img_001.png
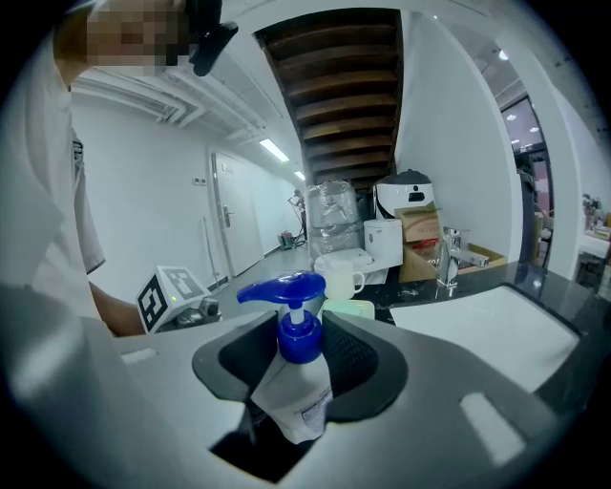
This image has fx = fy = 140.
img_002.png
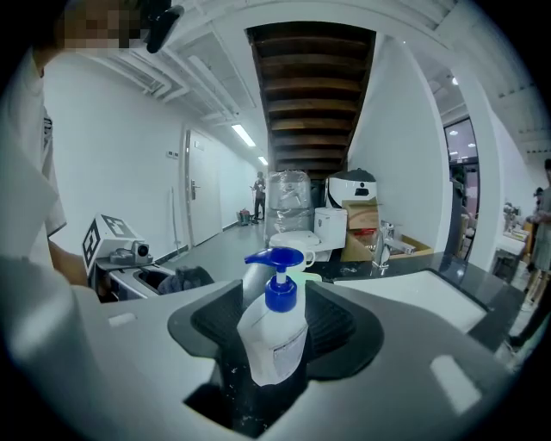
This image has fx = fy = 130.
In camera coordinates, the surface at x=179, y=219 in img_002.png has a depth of 1.7m.
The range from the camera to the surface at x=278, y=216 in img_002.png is 1.4m.
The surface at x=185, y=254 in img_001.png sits 1.4m from the camera.
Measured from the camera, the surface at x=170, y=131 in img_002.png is 1.4m away.
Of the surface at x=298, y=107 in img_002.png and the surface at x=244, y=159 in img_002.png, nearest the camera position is the surface at x=298, y=107 in img_002.png.
